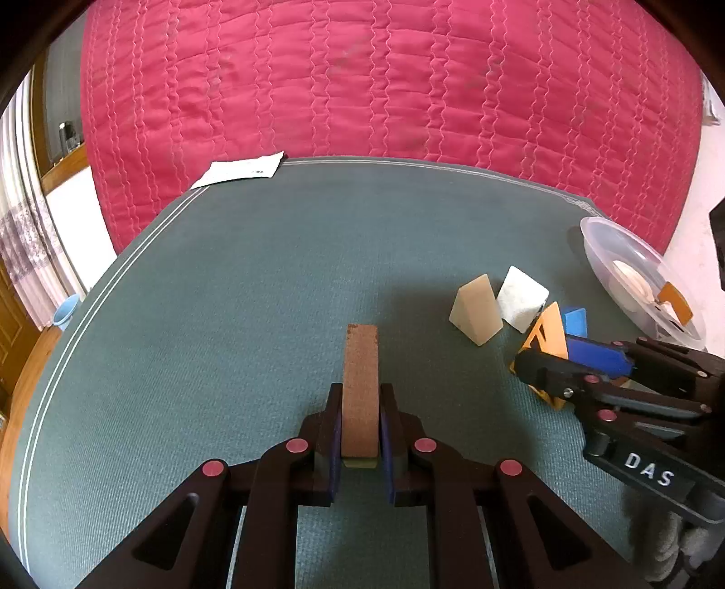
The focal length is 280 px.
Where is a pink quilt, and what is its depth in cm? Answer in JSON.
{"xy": [386, 78], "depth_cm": 33.4}
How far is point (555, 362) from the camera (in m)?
0.110
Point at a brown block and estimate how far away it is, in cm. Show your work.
Pixel: (360, 375)
Edges: (342, 396), (379, 396)
Apparent size = 379 − 342 = 37 px
Actual size ≈ 1.4 cm
Depth = focal length × actual size / apparent size = 280 × 1.4 / 37 = 10.6 cm
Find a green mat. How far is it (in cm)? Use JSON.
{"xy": [271, 280], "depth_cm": 20.2}
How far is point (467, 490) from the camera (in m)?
0.057
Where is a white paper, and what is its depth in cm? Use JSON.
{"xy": [241, 169], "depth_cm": 38.0}
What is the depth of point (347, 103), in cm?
36.8
